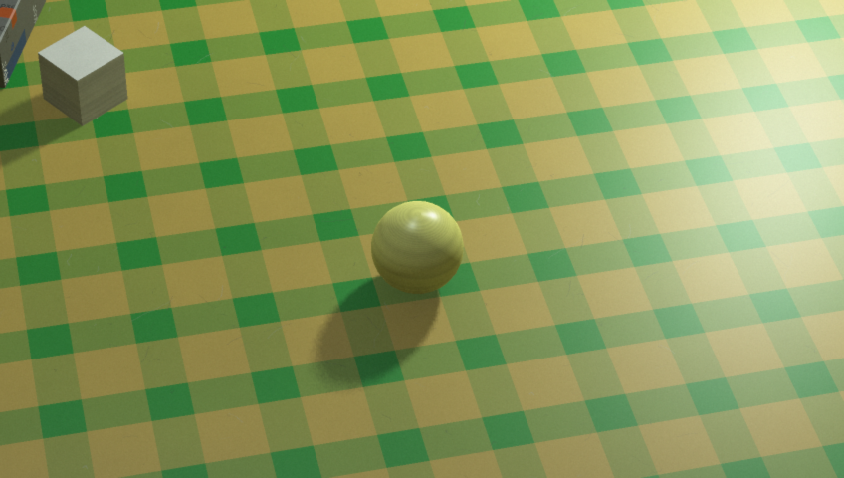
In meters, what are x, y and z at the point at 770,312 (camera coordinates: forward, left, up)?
(0.925, -0.151, -0.032)

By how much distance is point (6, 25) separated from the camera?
3.299 ft

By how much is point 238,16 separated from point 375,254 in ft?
0.666

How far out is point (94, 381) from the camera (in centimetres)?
88.5

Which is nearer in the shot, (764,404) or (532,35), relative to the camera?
(764,404)

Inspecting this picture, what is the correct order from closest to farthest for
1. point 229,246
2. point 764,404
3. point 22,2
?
1. point 764,404
2. point 229,246
3. point 22,2

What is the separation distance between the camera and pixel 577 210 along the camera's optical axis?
0.967 metres

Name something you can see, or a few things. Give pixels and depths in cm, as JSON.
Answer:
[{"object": "ball", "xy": [417, 247], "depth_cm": 89.8}]

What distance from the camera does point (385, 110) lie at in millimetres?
1012

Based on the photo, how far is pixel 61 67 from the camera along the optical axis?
3.229 ft

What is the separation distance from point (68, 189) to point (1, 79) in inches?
3.13

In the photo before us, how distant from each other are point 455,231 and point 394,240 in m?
0.027

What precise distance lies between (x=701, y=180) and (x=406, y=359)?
0.178 meters

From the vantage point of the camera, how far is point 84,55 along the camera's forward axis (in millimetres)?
991

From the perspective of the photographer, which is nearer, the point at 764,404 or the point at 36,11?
the point at 764,404

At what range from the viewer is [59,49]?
99.3 centimetres

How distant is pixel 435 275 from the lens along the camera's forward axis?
35.60 inches

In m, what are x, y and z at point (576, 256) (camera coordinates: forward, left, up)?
(0.946, -0.069, -0.008)
